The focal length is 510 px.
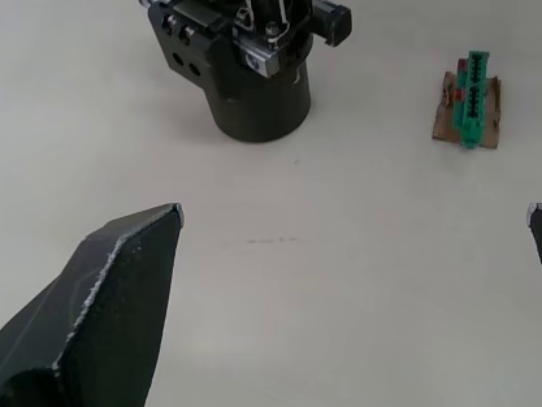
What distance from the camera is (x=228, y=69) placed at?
7.66 inches

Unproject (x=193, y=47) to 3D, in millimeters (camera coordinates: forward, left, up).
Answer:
(189, 28, 57)

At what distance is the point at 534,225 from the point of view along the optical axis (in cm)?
9.5

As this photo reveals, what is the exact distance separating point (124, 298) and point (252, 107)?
0.490ft

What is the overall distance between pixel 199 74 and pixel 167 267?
0.13 m

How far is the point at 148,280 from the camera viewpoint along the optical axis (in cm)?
8.5

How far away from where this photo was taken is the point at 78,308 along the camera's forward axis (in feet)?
0.22

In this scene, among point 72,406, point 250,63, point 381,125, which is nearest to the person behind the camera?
point 72,406

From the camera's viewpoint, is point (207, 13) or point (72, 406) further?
point (207, 13)

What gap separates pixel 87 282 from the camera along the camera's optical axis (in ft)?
0.23

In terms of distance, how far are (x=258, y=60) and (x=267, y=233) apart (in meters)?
0.07

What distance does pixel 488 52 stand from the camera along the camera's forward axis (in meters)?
0.22

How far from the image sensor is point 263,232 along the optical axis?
209 millimetres

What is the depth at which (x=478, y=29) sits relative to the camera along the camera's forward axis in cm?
25.2

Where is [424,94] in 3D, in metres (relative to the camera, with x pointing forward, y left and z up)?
(0.236, -0.072, 0.052)

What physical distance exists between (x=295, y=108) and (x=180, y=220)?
0.445ft

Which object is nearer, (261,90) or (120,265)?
(120,265)

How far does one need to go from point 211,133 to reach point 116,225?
0.523 feet

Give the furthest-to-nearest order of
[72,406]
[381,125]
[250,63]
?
[381,125] > [250,63] > [72,406]

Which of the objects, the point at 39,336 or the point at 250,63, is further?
the point at 250,63

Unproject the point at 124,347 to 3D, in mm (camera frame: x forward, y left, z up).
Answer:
(75, 21, -20)

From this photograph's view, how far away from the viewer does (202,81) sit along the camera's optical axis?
20.5 centimetres

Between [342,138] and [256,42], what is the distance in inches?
2.57
